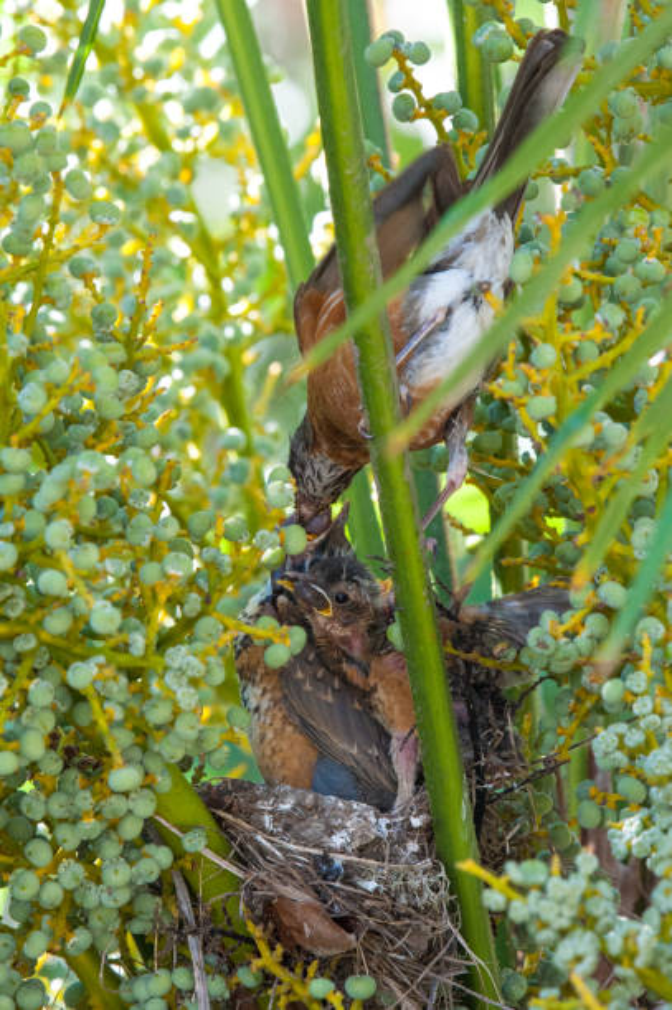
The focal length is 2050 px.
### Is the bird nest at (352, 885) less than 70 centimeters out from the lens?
no

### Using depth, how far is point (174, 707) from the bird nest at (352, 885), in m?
roughly 0.212 meters

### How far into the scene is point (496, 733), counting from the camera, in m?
roughly 1.023 meters

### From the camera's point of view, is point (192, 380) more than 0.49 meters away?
yes

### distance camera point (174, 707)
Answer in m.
roughly 0.779 meters

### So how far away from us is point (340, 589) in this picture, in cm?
roughly 113.2 centimeters

